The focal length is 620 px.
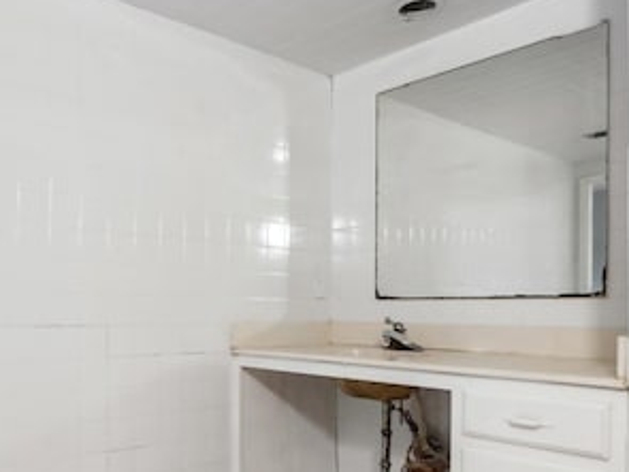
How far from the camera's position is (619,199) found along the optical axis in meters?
2.26

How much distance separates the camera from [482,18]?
260 cm

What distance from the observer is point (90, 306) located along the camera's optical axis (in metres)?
2.01

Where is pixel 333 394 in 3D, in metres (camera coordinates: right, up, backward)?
(0.08, -0.74, -2.88)

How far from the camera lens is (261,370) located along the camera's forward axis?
2.53 meters

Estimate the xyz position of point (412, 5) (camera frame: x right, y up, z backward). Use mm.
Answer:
(328, 818, -2455)

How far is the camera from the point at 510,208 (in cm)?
251

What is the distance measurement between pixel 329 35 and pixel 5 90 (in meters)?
1.31

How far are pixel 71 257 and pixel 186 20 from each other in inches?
41.0

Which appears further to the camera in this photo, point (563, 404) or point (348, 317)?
point (348, 317)

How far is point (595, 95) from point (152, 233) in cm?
158

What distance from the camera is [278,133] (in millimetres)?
2799

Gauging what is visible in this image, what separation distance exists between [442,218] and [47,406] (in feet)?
5.61

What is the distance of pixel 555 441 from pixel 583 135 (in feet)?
3.82

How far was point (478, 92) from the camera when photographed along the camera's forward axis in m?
2.64

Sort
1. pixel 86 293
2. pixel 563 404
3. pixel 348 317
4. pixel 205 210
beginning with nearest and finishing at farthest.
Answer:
pixel 563 404
pixel 86 293
pixel 205 210
pixel 348 317

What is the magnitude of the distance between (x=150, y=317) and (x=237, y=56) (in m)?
1.17

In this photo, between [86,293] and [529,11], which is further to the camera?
[529,11]

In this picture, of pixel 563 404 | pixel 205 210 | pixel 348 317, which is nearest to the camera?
pixel 563 404

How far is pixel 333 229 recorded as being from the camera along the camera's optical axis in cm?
302

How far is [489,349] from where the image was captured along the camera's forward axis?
2.46 m

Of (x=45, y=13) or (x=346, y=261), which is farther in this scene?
(x=346, y=261)

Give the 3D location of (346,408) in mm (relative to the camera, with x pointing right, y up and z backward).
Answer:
(139, -806, -2876)
